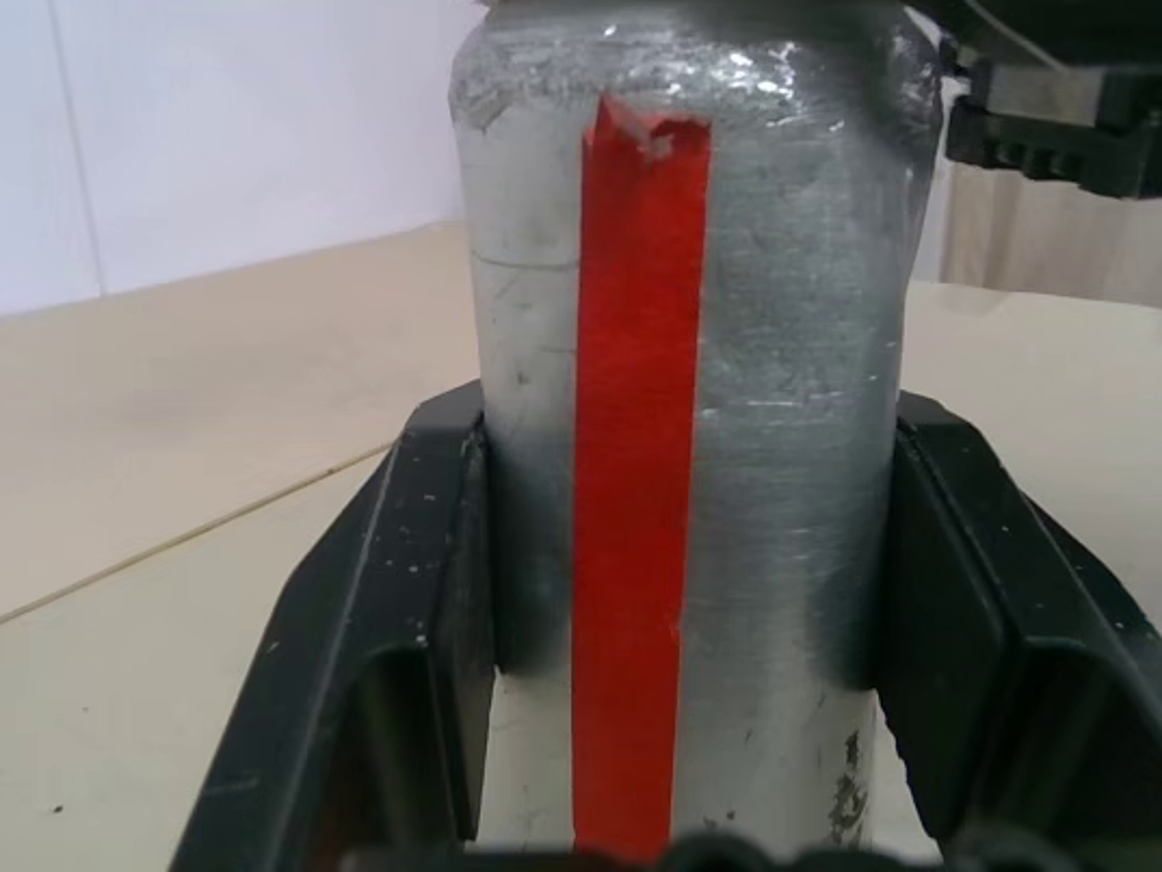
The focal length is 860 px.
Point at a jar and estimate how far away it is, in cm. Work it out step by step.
Position in the image: (684, 461)
Endpoints: (481, 352), (901, 332)
Size in the image = sqrt((901 - 481)^2 + (352 - 332)^2) = 420 px
True size ≈ 3.5 cm
Distance = focal length * true size / size in the image = 860 * 3.5 / 420 = 7.2 cm
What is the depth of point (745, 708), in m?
0.074
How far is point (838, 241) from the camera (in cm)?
6.4
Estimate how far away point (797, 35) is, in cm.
6.0
